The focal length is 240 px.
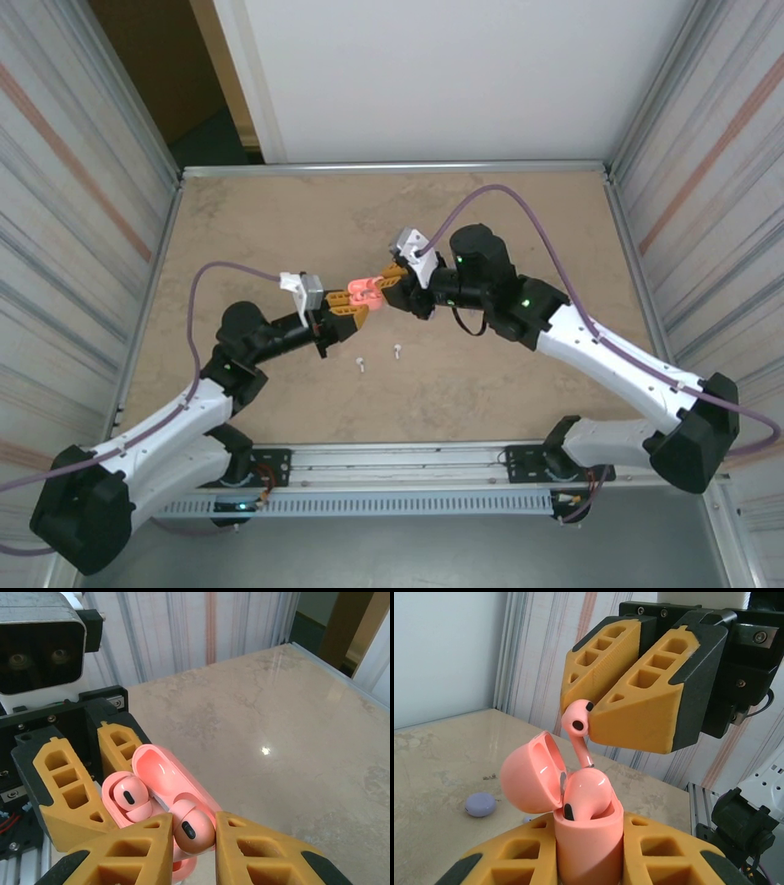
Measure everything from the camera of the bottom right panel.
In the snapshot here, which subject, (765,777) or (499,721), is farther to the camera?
(499,721)

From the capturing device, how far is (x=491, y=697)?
38.12 inches

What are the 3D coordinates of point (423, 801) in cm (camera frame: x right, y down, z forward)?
(-27.9, 10.7, 40.4)

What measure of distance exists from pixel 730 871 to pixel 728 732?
727 millimetres

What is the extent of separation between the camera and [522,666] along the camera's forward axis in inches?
33.64

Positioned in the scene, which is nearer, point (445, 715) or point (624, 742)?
point (624, 742)

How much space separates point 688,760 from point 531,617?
690 millimetres

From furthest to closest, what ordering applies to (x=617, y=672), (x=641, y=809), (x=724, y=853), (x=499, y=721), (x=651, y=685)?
(x=499, y=721), (x=641, y=809), (x=724, y=853), (x=617, y=672), (x=651, y=685)

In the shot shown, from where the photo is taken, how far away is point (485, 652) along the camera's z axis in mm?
845

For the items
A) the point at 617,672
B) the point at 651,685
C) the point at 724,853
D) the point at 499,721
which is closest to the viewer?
the point at 651,685

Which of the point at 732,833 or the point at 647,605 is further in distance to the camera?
the point at 732,833

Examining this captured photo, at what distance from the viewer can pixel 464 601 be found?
2.282ft

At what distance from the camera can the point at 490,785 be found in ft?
1.598

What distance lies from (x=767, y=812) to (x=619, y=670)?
0.392m

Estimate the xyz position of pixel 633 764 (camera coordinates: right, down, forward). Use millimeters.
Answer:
(158, 87, 803)

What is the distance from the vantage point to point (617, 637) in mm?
126

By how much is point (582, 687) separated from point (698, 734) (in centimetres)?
6.6

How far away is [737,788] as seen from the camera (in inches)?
16.14

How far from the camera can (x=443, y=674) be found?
0.730 metres

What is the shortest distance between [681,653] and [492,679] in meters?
0.945

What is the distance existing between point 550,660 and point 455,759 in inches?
17.72

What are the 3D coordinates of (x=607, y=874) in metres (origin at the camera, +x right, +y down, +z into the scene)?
(0.006, 0.039, 0.068)

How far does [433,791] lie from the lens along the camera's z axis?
1.410ft
